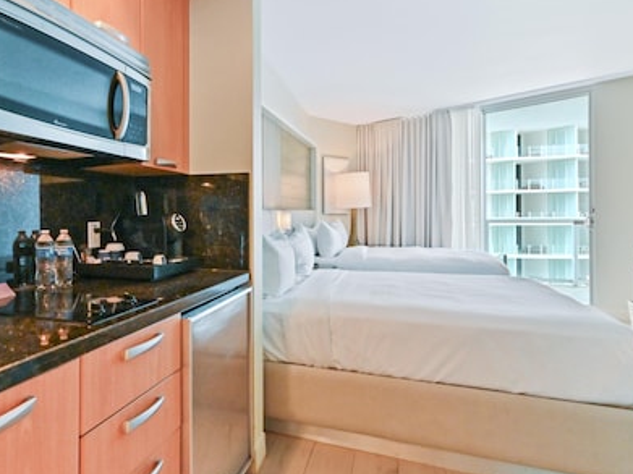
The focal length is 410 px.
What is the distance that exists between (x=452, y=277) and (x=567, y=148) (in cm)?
295

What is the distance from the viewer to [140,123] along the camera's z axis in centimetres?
140

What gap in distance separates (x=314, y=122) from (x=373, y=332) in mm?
3980

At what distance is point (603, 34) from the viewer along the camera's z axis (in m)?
3.49

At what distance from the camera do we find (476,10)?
288 cm

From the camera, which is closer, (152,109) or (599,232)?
(152,109)

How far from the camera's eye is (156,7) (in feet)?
5.03

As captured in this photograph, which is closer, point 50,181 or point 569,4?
point 50,181

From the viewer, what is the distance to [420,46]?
3.41m

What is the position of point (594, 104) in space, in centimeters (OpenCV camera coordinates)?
(280, -141, 481)

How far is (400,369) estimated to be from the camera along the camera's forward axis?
6.95ft

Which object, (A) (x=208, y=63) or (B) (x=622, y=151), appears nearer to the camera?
(A) (x=208, y=63)

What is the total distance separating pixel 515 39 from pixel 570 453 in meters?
2.86

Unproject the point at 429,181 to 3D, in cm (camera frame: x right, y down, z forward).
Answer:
(141, -75, 574)

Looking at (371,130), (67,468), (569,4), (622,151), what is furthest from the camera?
(371,130)

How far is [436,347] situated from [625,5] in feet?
8.73

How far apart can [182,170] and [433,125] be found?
14.9 ft

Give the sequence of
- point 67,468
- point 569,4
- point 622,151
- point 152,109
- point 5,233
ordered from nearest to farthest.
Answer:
1. point 67,468
2. point 5,233
3. point 152,109
4. point 569,4
5. point 622,151

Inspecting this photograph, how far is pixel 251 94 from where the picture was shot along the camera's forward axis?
1.78 m

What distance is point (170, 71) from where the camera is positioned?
1676 millimetres

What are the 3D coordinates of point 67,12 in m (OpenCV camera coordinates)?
(-0.69, -0.63, 1.00)

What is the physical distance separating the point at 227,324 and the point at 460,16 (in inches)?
105

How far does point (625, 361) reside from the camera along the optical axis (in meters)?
1.99
